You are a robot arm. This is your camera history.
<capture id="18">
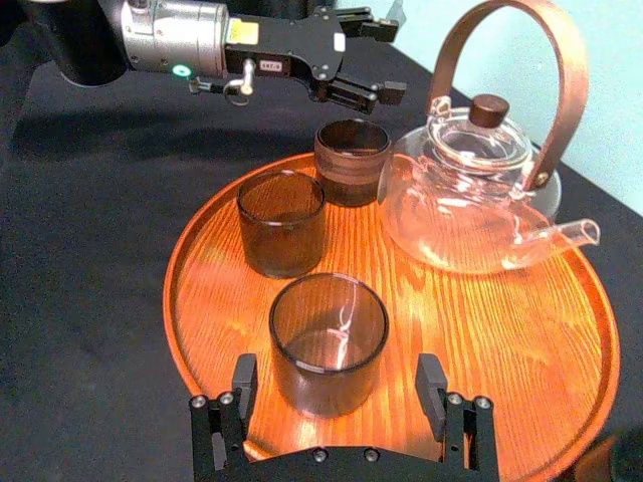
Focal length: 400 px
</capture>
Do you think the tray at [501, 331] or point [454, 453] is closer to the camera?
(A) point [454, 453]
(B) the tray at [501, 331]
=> (A) point [454, 453]
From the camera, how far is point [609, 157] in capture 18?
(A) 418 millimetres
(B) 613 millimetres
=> (A) 418 millimetres
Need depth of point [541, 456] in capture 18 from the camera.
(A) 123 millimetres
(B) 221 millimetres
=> (B) 221 millimetres
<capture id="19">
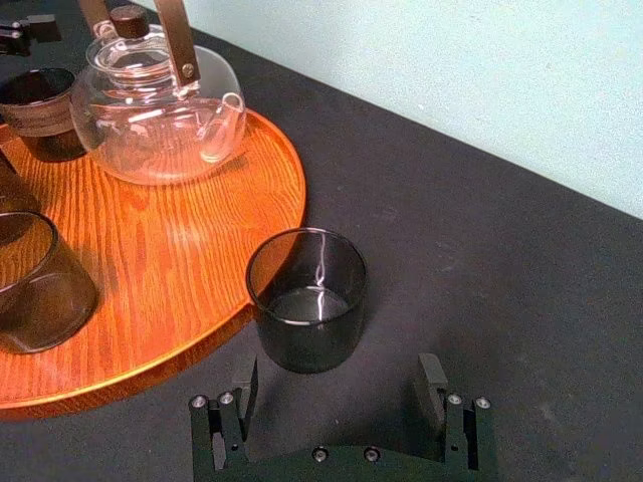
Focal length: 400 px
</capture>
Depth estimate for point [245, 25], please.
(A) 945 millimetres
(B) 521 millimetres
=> (B) 521 millimetres
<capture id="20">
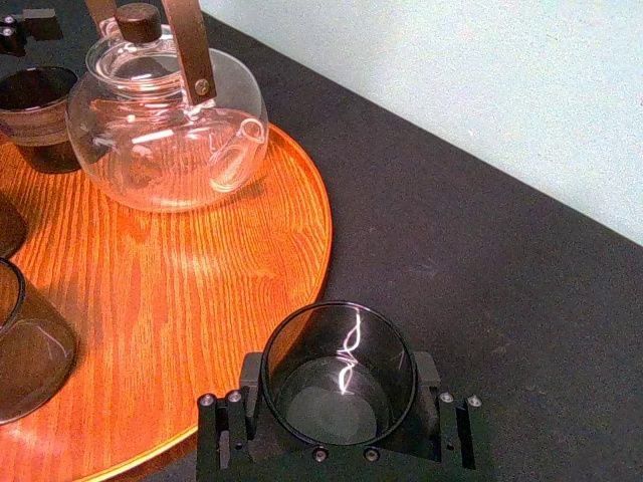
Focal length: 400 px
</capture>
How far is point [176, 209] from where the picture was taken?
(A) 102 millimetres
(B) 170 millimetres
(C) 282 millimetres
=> (C) 282 millimetres
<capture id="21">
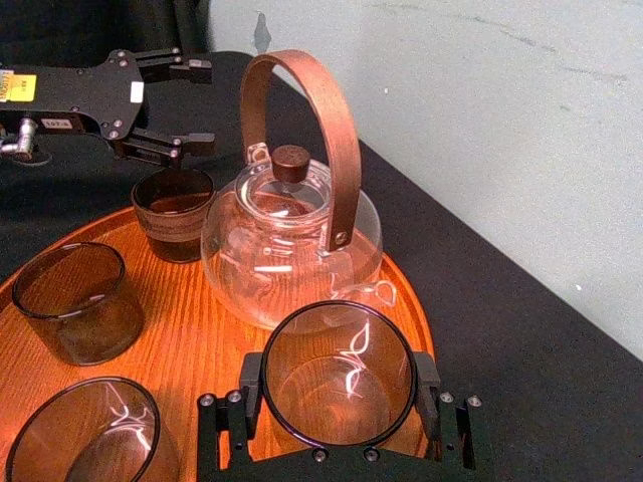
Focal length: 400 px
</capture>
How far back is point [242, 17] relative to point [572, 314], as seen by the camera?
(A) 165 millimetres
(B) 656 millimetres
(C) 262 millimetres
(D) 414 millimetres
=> (D) 414 millimetres
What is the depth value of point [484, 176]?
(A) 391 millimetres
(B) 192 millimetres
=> (A) 391 millimetres
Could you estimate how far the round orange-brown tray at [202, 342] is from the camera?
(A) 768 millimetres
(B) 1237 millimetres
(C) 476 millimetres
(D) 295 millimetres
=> (D) 295 millimetres
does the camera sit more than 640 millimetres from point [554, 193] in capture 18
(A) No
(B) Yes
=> (A) No
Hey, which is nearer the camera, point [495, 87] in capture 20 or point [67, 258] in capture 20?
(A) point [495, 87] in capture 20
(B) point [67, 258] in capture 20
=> (B) point [67, 258] in capture 20
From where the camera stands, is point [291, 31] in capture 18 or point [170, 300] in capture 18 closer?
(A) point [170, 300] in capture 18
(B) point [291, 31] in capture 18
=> (A) point [170, 300] in capture 18
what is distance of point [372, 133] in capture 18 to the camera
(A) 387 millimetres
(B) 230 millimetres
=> (A) 387 millimetres
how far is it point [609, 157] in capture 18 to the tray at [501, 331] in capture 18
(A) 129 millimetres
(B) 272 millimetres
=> (B) 272 millimetres
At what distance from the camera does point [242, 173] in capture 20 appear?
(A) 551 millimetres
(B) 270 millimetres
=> (B) 270 millimetres
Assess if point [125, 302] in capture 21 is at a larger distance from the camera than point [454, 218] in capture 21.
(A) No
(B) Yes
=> (A) No
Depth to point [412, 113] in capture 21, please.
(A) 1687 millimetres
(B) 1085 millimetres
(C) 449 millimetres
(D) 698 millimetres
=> (C) 449 millimetres
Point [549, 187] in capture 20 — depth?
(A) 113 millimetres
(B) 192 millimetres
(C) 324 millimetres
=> (C) 324 millimetres
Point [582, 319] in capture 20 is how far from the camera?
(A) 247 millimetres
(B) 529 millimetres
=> (A) 247 millimetres
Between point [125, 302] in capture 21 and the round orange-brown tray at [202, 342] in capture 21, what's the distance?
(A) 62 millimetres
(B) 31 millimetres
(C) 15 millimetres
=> (A) 62 millimetres
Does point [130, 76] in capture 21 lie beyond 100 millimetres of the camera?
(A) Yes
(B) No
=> (A) Yes
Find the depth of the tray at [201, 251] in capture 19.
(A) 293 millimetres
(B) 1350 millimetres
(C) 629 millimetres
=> (A) 293 millimetres
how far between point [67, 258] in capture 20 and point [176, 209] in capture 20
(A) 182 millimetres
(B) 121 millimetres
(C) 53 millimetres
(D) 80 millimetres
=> (D) 80 millimetres
